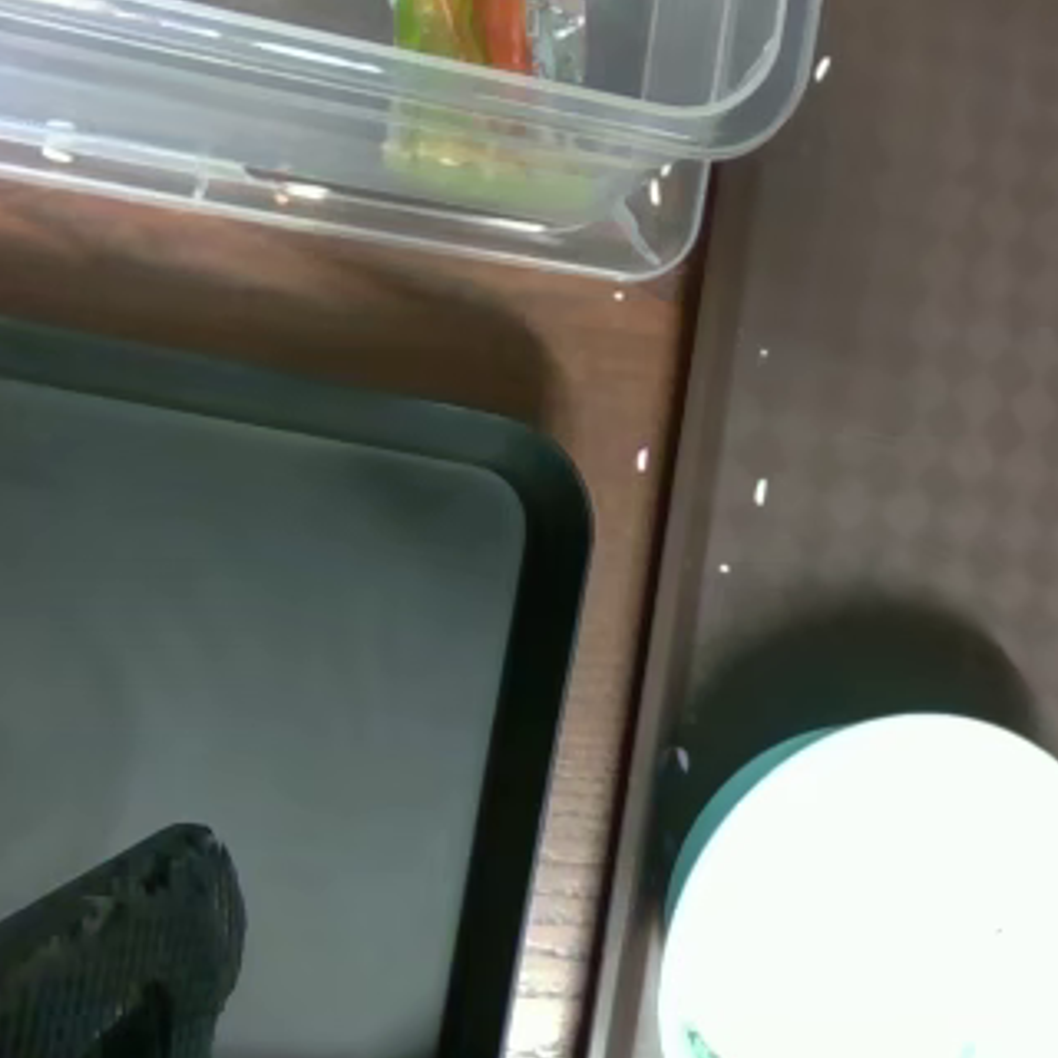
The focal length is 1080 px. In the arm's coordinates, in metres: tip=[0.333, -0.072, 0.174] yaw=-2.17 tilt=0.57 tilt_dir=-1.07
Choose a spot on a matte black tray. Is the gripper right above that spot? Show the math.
Matte black tray: at (150, 563)
Spot straight below the gripper: (487, 668)
Offset right in the image ≈ -0.078 m
Offset up in the image ≈ 0.025 m
Image right, in the arm's axes = (cos(yaw), sin(yaw)) = (cos(-2.17), sin(-2.17)) = (-0.564, -0.826)
Image up, in the arm's axes = (-sin(yaw), cos(yaw)) = (0.826, -0.564)
Move = offset right × image right + offset up × image up = -0.078 × (-0.564, -0.826) + 0.025 × (0.826, -0.564) = (0.065, 0.050) m
Target = tip + move = (0.333, -0.072) + (0.065, 0.050) = (0.398, -0.022) m
Length of the move = √(0.065² + 0.050²) = 0.082 m
Lined up (within 0.02 m)? 0.082 ≥ 0.02, so no
